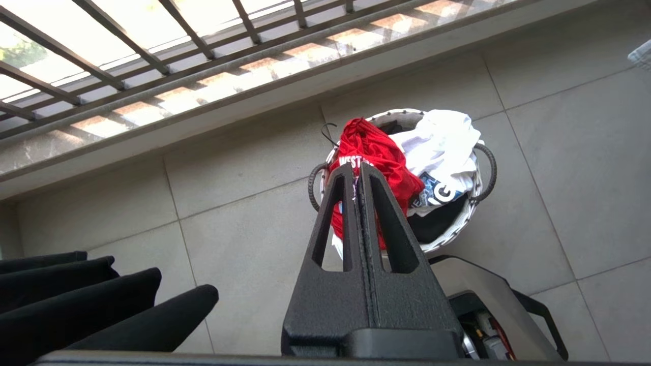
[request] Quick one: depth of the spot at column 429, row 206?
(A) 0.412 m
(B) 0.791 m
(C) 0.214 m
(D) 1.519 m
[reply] (B) 0.791 m
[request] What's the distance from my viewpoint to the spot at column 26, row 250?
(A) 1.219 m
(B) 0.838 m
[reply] (A) 1.219 m
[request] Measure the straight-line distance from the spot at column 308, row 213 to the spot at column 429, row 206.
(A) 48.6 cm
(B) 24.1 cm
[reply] (A) 48.6 cm
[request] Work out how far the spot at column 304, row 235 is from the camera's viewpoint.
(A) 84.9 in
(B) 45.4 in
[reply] (B) 45.4 in
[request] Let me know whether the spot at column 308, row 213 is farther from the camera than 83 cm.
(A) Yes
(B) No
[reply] (A) Yes
